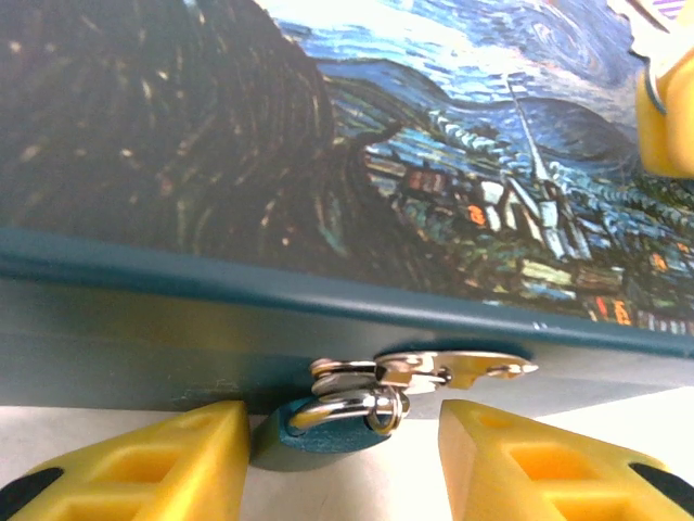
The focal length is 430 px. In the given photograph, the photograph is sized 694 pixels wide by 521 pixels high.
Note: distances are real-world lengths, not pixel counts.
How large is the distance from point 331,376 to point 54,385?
49 millimetres

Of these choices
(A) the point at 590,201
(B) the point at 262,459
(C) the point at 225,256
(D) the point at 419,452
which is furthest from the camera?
(D) the point at 419,452

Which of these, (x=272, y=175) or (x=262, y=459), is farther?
(x=262, y=459)

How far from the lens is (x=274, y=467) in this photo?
9.6 centimetres

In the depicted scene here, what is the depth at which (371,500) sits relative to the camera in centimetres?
10.7

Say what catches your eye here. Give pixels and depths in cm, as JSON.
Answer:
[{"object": "starry-night tin", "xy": [358, 163], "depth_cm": 5.3}, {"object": "padlock", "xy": [325, 440], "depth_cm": 8.0}]

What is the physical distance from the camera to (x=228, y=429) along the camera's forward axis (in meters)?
0.08

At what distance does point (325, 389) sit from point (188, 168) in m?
0.04

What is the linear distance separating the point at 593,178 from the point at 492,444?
0.157 feet

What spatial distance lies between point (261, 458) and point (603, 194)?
0.08m

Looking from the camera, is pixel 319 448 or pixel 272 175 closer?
pixel 272 175

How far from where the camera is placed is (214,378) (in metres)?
0.07

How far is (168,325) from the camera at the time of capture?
1.82 inches

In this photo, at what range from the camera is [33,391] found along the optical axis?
0.08m

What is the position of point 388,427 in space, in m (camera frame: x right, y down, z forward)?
(0.008, 0.029, 0.075)

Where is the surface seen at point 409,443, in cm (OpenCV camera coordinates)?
(1.9, 5.0, 11.8)

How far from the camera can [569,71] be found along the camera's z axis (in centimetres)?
8.8

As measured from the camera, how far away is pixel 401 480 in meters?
0.11
